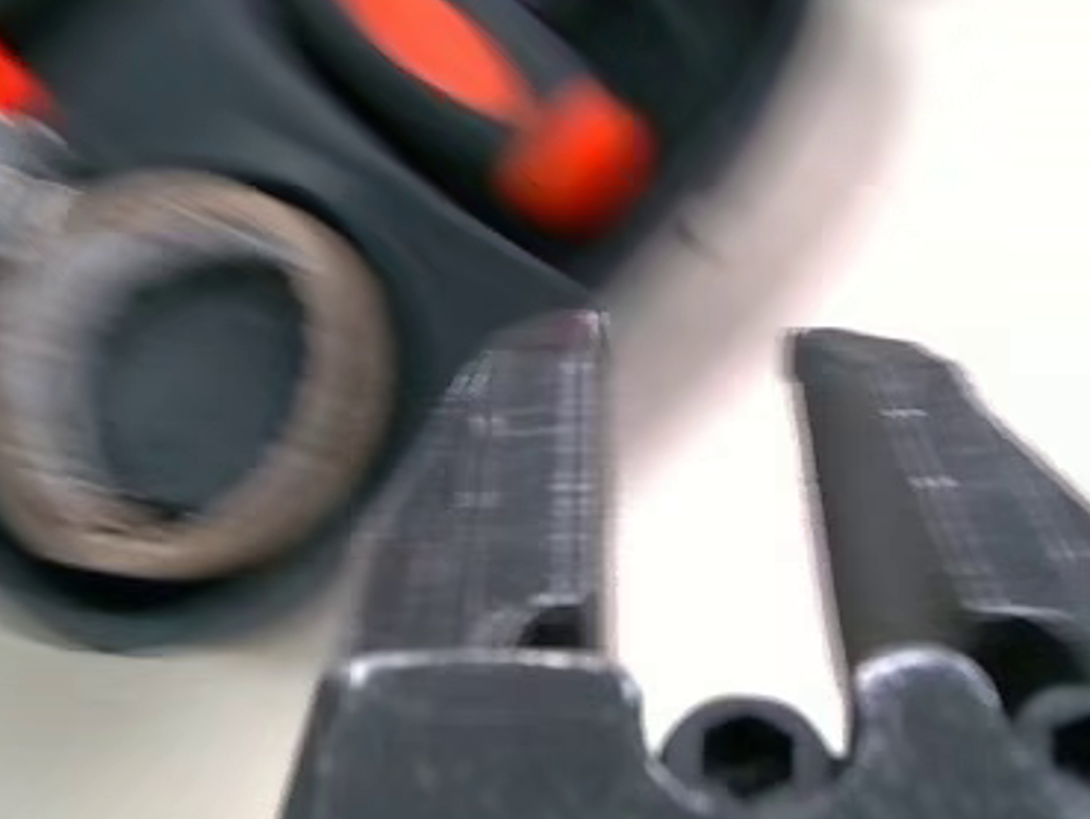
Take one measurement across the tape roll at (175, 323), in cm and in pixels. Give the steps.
Physical size ~ 5.9 cm
Opposite edges: (175, 172), (175, 581)
Size in the image = 581 - 172 = 409 px
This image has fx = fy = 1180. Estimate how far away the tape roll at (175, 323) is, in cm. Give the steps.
Distance = focal length * physical size / size in the image = 1180 * 5.9 / 409 = 17.0 cm
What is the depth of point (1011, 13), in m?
0.21
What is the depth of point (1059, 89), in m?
0.20
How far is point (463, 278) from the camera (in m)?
0.17
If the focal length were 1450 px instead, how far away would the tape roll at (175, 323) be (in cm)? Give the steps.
Distance = focal length * physical size / size in the image = 1450 * 5.9 / 409 = 20.9 cm
